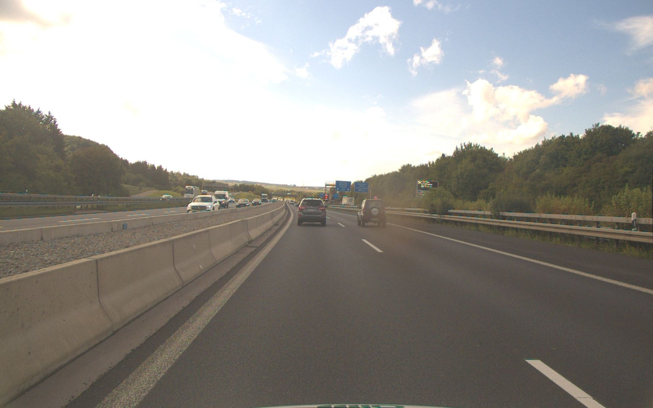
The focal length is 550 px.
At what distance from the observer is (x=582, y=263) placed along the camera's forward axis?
14122 millimetres

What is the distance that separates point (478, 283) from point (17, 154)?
8098cm

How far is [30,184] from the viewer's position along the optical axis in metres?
75.4

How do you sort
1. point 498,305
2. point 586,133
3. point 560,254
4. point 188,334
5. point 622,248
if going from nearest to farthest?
1. point 188,334
2. point 498,305
3. point 560,254
4. point 622,248
5. point 586,133

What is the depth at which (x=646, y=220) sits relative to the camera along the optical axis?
17276 mm

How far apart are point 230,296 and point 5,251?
335cm

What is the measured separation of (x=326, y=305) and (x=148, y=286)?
2.64 metres

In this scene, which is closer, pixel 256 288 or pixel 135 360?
pixel 135 360

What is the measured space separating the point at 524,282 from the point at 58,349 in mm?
8328

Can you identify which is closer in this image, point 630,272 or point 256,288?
point 256,288

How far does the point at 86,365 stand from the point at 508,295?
6.60 m

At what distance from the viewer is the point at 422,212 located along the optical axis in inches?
1953

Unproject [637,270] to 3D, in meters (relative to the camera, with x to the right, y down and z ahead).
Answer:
(7.16, 1.55, 12.85)

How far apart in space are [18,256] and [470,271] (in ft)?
29.0

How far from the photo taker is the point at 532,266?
13504 mm

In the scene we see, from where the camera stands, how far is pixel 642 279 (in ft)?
36.9

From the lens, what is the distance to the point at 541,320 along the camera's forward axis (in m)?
7.26

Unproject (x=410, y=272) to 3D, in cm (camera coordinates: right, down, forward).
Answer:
(176, 153, 1226)

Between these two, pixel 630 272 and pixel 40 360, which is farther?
pixel 630 272

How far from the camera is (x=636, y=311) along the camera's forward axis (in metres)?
7.94

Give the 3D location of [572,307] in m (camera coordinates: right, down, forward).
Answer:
(3.58, 1.52, 8.18)

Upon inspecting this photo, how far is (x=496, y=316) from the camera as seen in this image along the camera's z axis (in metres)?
7.50

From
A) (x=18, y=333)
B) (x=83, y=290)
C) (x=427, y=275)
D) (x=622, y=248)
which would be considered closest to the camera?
(x=18, y=333)
